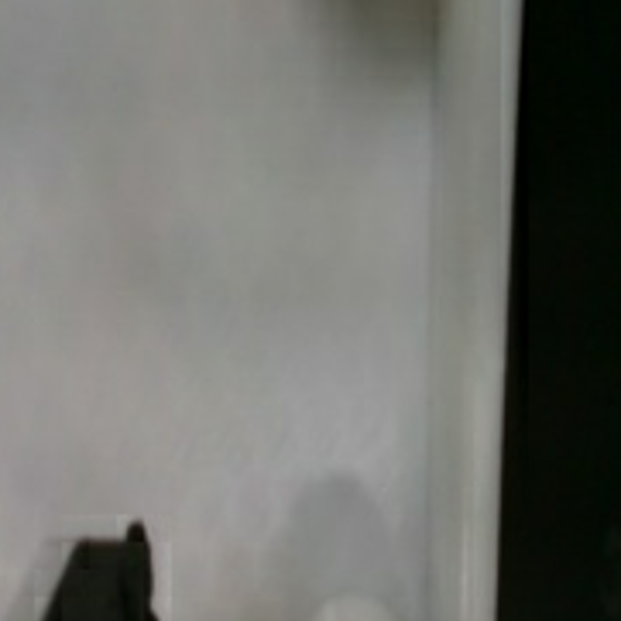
What depth would a depth sensor at the camera report for pixel (399, 46)? I need it in m. 0.113 metres
How far off is pixel (399, 46) from pixel (533, 547)? I need it in m. 0.080 metres
Need the farther of pixel (533, 547) and pixel (413, 5) from the camera. pixel (533, 547)
How far away does pixel (303, 231) sit from the point where this was shot? I need it in m. 0.119 metres
